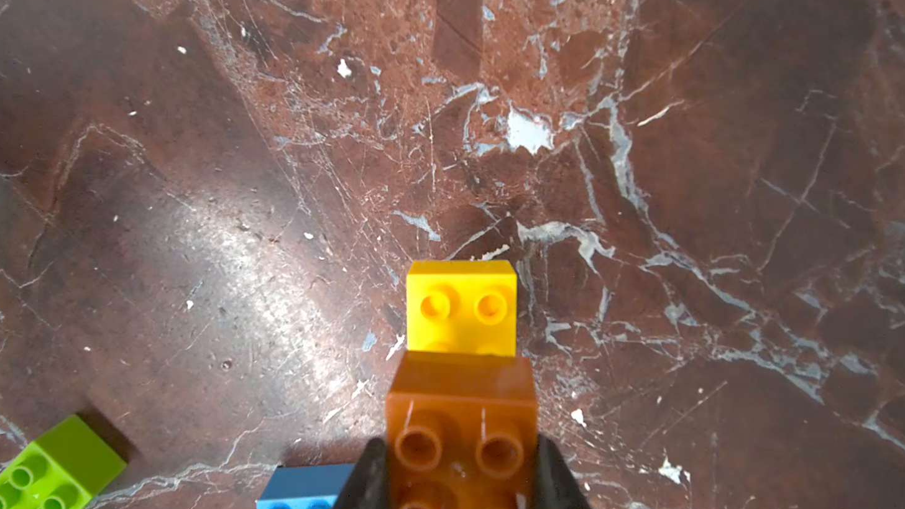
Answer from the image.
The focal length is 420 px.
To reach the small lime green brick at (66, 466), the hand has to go left.
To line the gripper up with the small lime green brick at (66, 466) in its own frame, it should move 15.9 cm to the left and 7.2 cm down.
